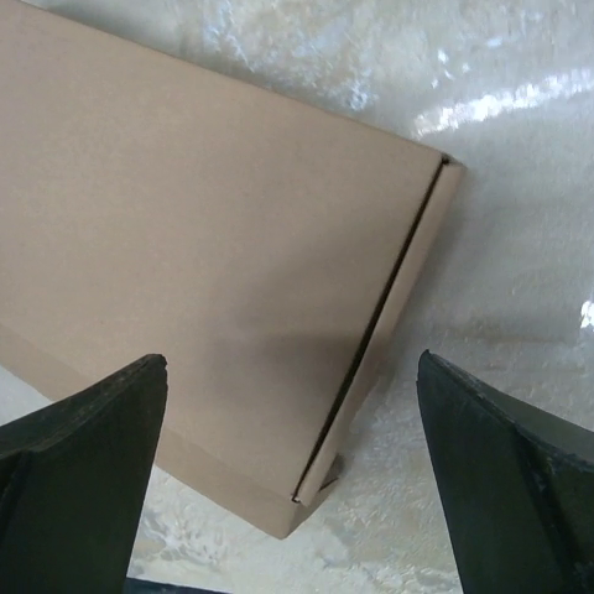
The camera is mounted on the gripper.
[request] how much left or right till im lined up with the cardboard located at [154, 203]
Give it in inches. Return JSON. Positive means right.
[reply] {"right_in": -1.9}
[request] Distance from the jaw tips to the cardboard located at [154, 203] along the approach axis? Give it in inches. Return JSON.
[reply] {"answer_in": 2.3}
